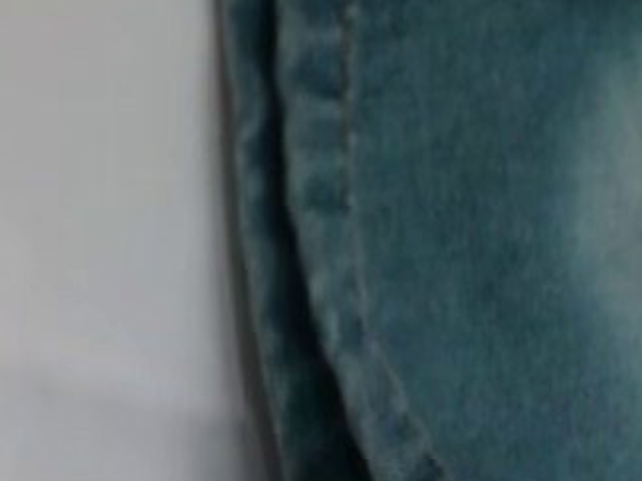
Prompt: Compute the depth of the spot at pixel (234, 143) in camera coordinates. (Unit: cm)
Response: 17.8 centimeters

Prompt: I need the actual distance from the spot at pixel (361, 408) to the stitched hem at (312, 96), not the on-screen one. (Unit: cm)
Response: 5.0 centimeters

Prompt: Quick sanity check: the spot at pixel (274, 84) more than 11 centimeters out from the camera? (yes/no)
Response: yes

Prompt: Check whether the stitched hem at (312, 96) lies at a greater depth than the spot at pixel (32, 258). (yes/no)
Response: yes

